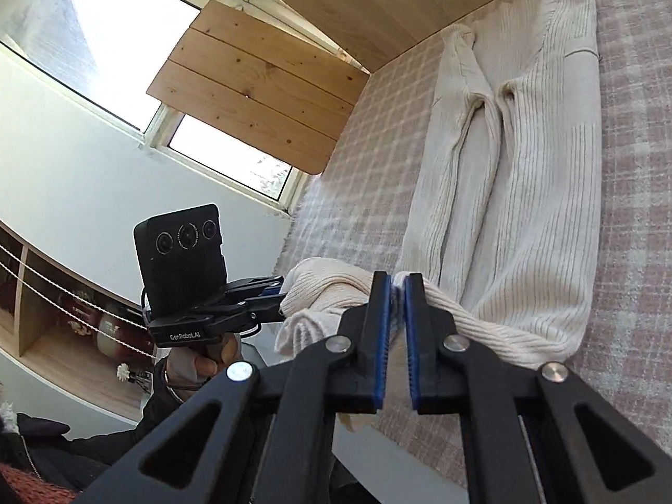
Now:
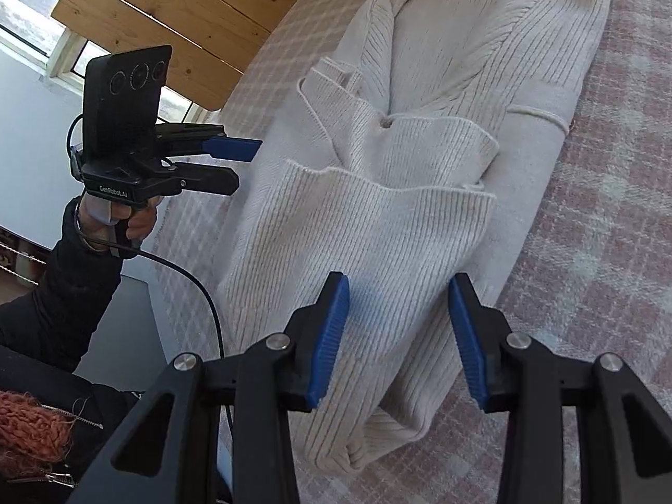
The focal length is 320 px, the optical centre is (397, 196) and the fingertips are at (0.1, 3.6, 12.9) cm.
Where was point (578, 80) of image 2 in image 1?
[592, 32]
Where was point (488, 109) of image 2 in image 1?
[554, 60]
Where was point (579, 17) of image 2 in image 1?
[581, 6]
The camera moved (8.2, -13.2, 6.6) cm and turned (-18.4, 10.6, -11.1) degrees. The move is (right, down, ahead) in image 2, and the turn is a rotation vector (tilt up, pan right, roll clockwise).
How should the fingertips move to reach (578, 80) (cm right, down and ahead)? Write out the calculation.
Match in image 1: (592, 32)
Lens distortion: too large to triangulate
Estimated depth ≈ 15.1 cm
Right of the camera ≈ 10.3 cm
Down from the camera ≈ -6.6 cm
From the fingertips = (right, down, depth) - fingertips = (10.3, -6.6, 15.1) - (0.1, 3.6, 12.9) = (10.2, -10.2, 2.2) cm
Is that point where the fingertips would close? no
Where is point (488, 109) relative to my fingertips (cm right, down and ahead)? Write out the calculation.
Match in image 1: (554, 60)
Lens distortion: too large to triangulate
Estimated depth ≈ 16.4 cm
Right of the camera ≈ 4.9 cm
Down from the camera ≈ -4.7 cm
From the fingertips = (right, down, depth) - fingertips = (4.9, -4.7, 16.4) - (0.1, 3.6, 12.9) = (4.8, -8.3, 3.5) cm
Is that point where the fingertips would close? no
